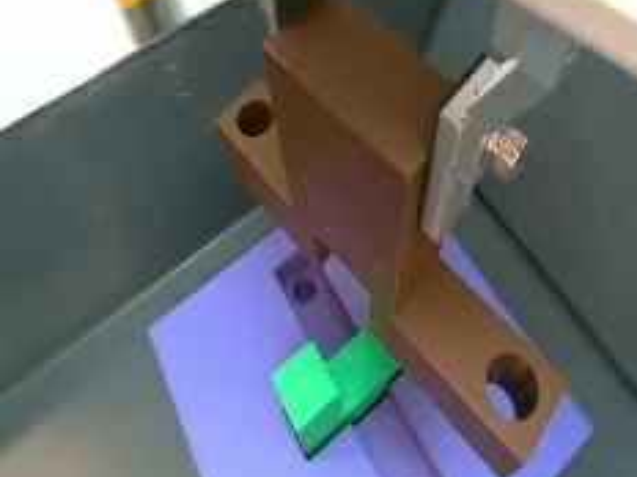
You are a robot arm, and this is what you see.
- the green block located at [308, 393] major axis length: 5.6 cm.
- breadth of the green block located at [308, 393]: 3.0 cm.
